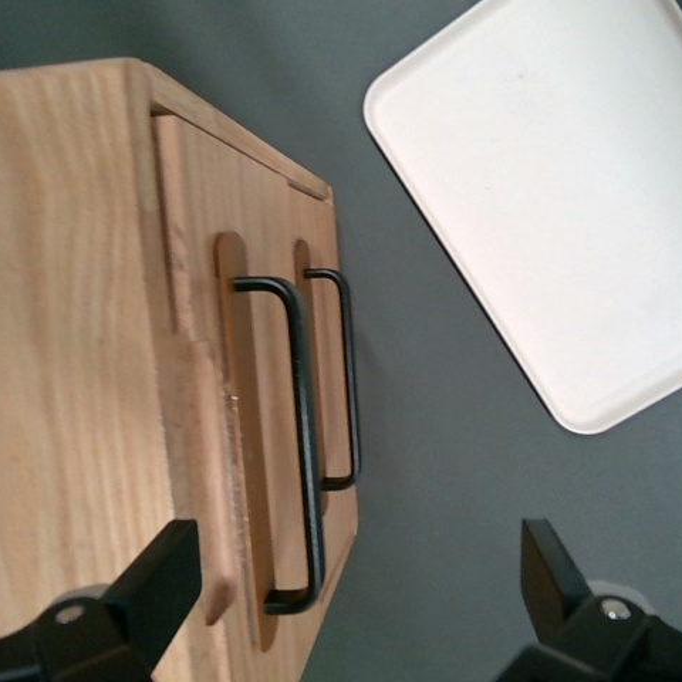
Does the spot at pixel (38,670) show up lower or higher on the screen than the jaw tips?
Lower.

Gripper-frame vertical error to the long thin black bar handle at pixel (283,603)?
Down: 9.0 cm.

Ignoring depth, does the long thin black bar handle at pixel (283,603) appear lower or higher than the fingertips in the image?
Lower.

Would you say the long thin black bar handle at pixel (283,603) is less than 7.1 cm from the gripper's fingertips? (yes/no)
No.

